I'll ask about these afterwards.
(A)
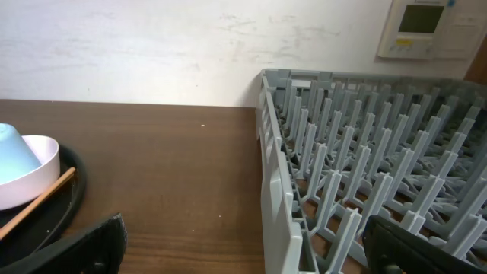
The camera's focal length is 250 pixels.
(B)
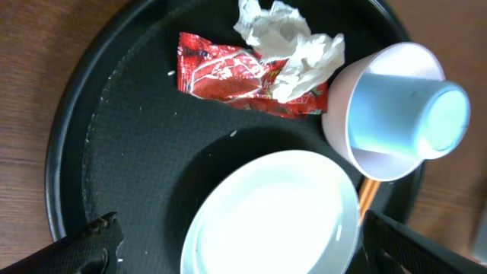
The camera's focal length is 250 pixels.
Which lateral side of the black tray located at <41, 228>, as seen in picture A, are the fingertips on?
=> right
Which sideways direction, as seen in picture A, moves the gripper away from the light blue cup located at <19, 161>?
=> right
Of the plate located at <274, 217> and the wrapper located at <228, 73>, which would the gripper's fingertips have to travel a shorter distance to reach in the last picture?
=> the wrapper
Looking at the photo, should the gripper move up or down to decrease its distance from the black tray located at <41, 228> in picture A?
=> down
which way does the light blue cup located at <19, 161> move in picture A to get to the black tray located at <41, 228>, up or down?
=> down
